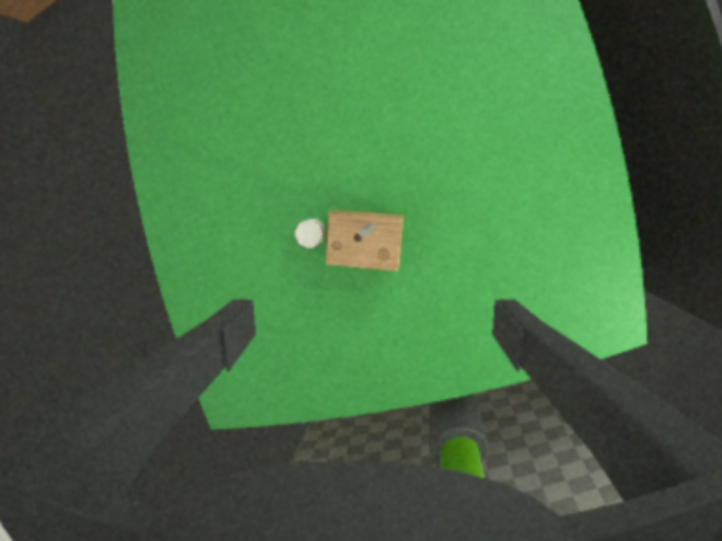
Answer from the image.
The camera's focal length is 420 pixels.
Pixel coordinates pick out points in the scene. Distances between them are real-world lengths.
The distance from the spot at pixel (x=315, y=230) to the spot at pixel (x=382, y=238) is 4 in.
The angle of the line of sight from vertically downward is 14 degrees.
